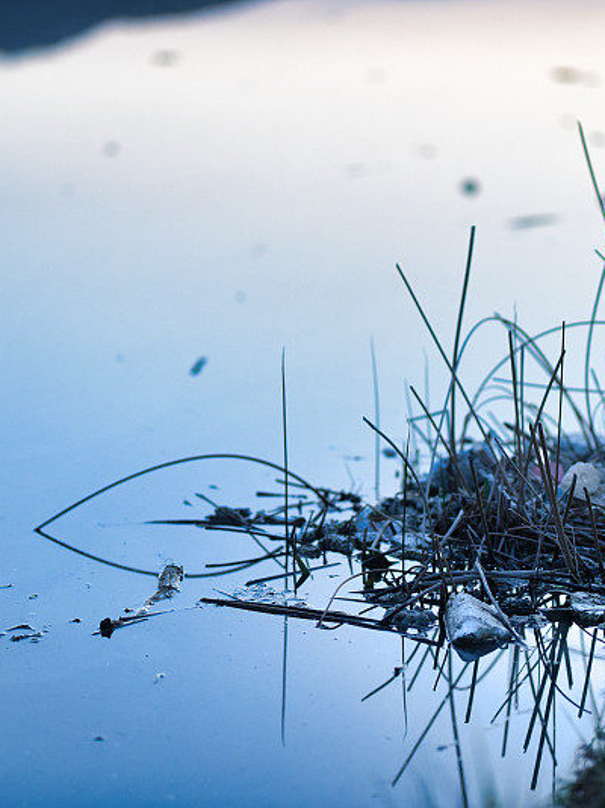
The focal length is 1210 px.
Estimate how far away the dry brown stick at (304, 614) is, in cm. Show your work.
Opposite edges: (200, 599), (429, 633)
True size: about 36.1 cm
Size in pixels = sqrt((429 - 200)^2 + (633 - 599)^2) = 232 px
Distance = focal length * true size / size in pixels = 1210 * 36.1 / 232 = 188.3 cm
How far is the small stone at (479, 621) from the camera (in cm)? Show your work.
Opposite edges: (446, 635), (515, 635)
True size: about 10.3 cm
Size in pixels = 515 - 446 = 69 px
Distance = focal length * true size / size in pixels = 1210 * 10.3 / 69 = 180.6 cm
